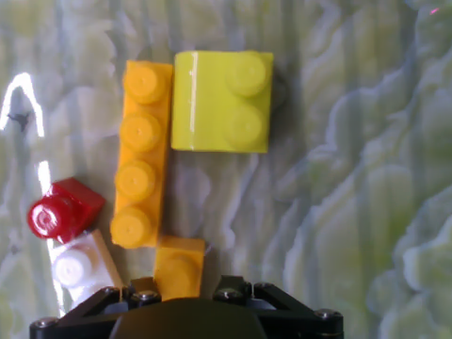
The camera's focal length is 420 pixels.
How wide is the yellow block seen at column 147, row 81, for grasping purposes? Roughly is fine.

3 centimeters.

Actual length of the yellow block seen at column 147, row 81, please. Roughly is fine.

12 centimeters.

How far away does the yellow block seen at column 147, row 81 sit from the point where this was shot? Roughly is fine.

26 centimeters.

